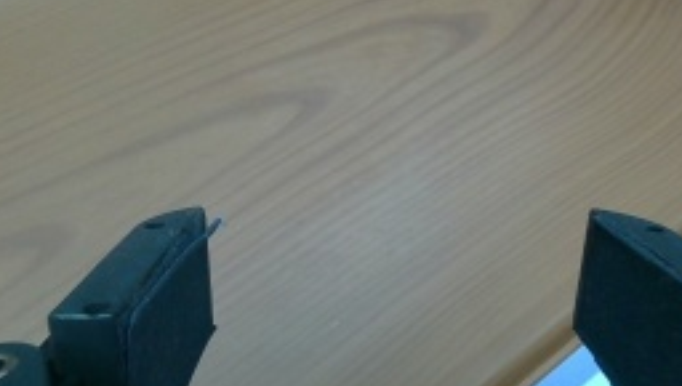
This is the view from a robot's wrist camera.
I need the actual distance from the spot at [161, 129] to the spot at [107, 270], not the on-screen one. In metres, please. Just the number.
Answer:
0.140
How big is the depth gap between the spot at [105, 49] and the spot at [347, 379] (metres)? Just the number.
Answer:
0.073
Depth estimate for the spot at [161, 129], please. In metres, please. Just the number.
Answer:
0.209
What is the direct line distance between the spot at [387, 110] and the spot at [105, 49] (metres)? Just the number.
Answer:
0.115
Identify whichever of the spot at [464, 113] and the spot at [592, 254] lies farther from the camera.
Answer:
spot at [464, 113]
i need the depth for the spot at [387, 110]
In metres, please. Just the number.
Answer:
0.213
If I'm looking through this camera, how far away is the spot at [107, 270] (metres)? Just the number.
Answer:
0.077
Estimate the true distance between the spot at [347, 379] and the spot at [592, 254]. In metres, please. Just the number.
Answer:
0.086
